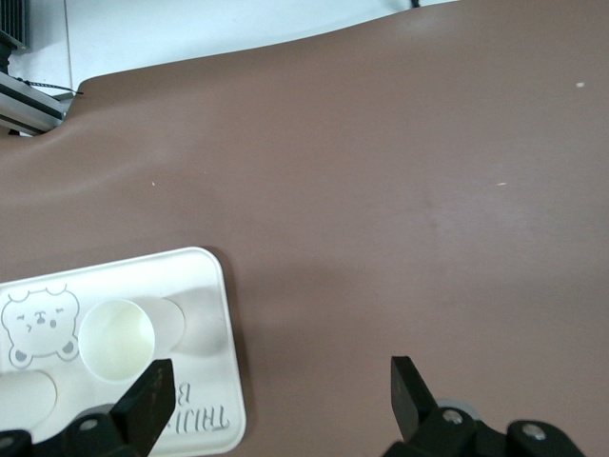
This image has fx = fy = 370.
Of the spot at pixel column 90, row 184 and the spot at pixel column 150, row 410, the one sitting further away is the spot at pixel column 90, row 184.
Measured in 3D, the distance from the tray at column 206, row 382 to the spot at pixel column 150, row 410 is 29.9 cm.
Looking through the camera, the tray at column 206, row 382 is about 40.1 cm away.
Looking through the camera, the spot at pixel column 175, row 49 is about 44.7 cm away.
